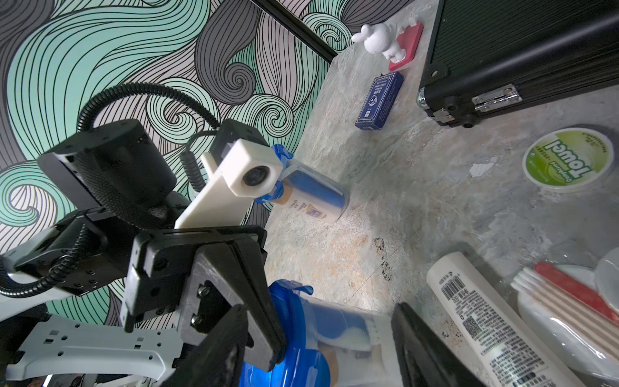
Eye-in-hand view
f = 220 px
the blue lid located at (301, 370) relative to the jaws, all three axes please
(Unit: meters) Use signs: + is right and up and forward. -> (-0.01, -0.05, 0.01)
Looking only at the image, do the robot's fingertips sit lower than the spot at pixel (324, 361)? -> no
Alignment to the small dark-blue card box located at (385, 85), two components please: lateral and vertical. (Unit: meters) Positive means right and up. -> (0.12, 0.07)
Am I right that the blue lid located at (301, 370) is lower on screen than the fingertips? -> yes
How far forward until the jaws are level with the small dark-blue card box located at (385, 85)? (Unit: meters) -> 0.35
